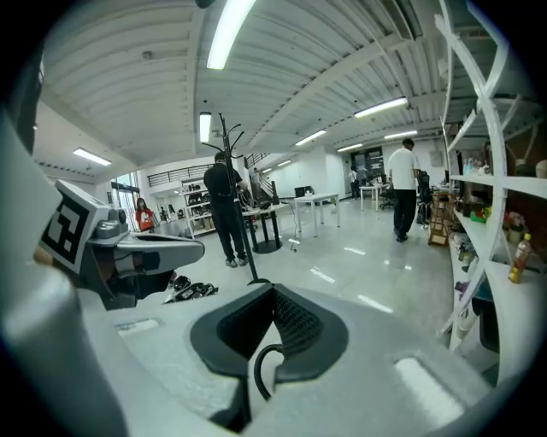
Depth estimate for the spot at pixel (325, 211), please. Roughly is fine.
~4.4 m
Order the spot at pixel (191, 116) and the spot at pixel (190, 139) by distance to the camera: which is closest?
the spot at pixel (191, 116)
The spot at pixel (295, 183) or the spot at pixel (208, 224), farther from camera?
the spot at pixel (295, 183)
I'd like to know the distance between the spot at pixel (188, 112) and the spot at pixel (190, 139). Roughly is fine.
~1.4 m
Depth estimate for the spot at pixel (224, 188), please. Roughly is fine.
~1.5 m
What distance separates the spot at pixel (188, 112) from the camera? Roughly is fine.
~1.6 m
